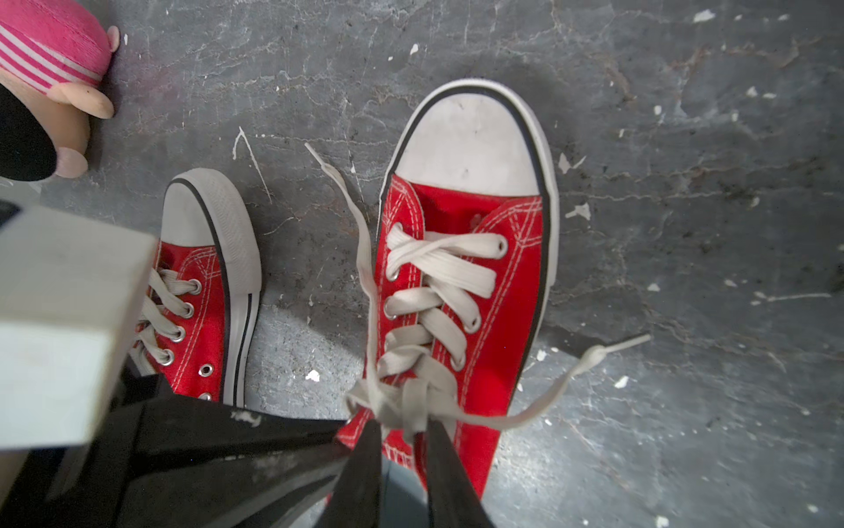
**if the hand moves 20 centimeters straight ahead, does it still fall short of the shoe at [194, 334]**
no

**Which way is the shoe at [194, 334] from the gripper, left or right? Reply in plain English.**
To reach the shoe at [194, 334], the hand has to go left.

